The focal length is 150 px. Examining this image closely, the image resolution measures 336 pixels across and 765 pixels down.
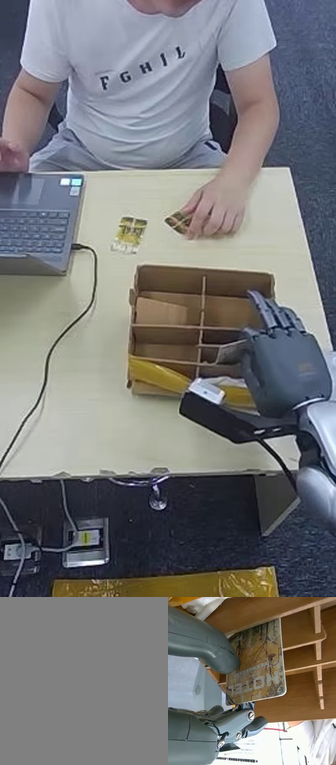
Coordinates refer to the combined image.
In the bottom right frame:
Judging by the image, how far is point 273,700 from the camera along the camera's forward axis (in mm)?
232

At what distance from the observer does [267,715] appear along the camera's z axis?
0.749 ft

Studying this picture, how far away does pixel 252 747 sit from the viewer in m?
5.461

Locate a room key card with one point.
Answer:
[258,660]

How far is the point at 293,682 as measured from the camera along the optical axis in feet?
0.747

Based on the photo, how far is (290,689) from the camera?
22.6 centimetres

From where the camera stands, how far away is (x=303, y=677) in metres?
0.224

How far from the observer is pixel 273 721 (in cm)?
22.2
